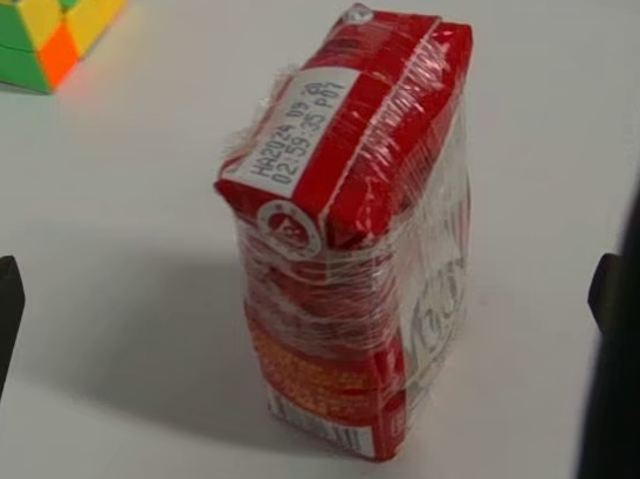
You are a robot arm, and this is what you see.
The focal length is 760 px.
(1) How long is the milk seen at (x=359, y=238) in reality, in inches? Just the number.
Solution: 3.7
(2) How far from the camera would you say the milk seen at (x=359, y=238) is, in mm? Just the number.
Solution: 115
